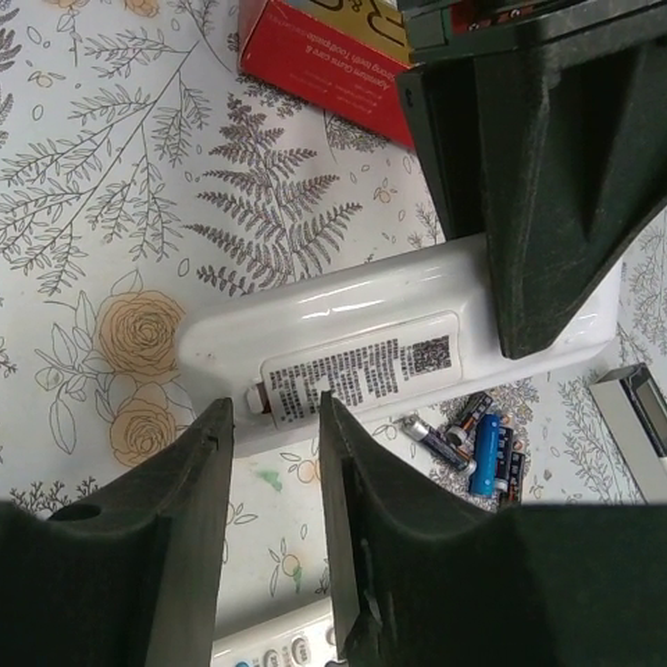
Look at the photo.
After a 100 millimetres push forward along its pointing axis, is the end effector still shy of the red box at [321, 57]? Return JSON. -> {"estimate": true}
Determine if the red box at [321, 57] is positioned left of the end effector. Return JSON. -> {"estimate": false}
